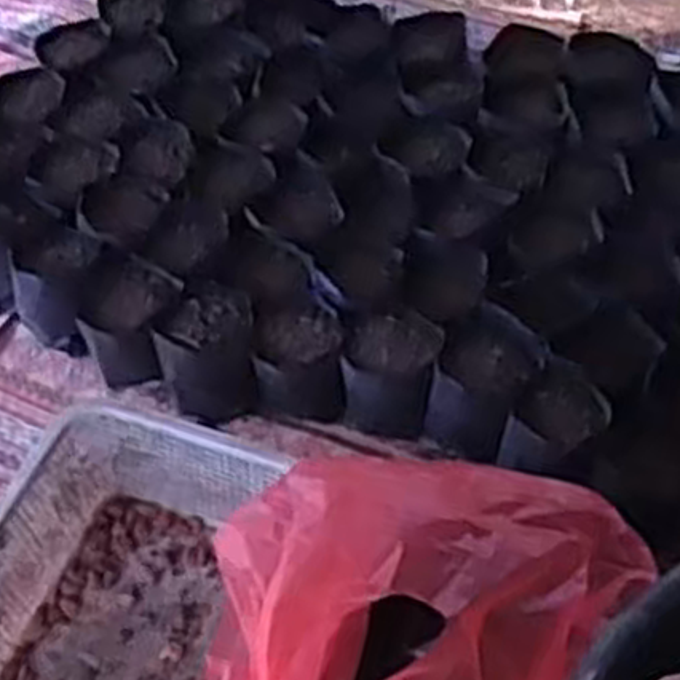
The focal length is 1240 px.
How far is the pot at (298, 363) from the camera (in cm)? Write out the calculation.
Opposite edges: (312, 303), (312, 421)
Real size ~ 8.0 cm
Size in the image = 421 - 303 = 118 px
Distance = focal length * real size / size in the image = 1240 * 8.0 / 118 = 84.1 cm
